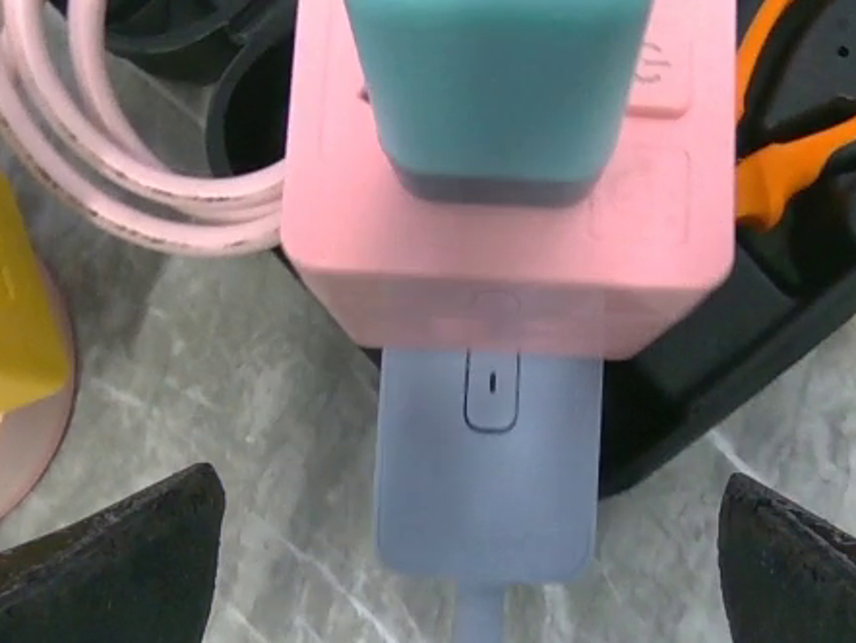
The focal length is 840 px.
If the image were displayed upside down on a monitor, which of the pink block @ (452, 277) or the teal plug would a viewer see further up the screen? The pink block.
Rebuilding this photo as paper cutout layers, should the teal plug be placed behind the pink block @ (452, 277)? No.
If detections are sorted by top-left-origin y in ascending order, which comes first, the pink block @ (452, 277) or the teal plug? The teal plug.
